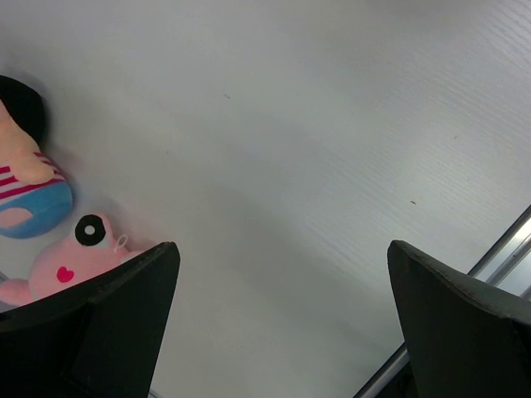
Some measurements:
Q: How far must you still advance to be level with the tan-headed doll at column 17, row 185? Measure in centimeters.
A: 15.1
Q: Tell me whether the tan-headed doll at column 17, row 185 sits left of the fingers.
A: Yes.
